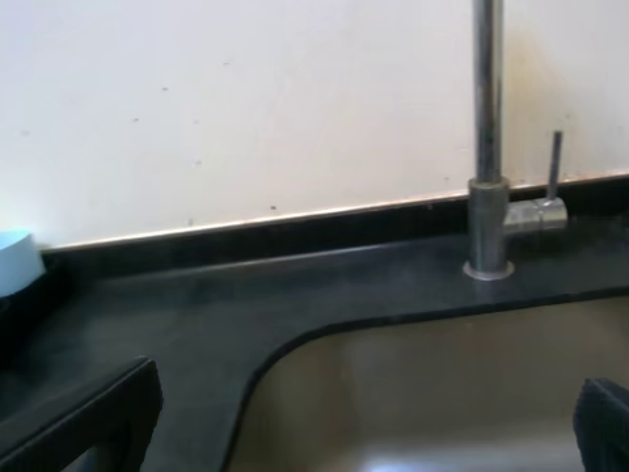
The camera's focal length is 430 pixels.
* **forward reach from fingertips to the faucet (mm):** 293
* **the faucet horizontal side vs hand:** right
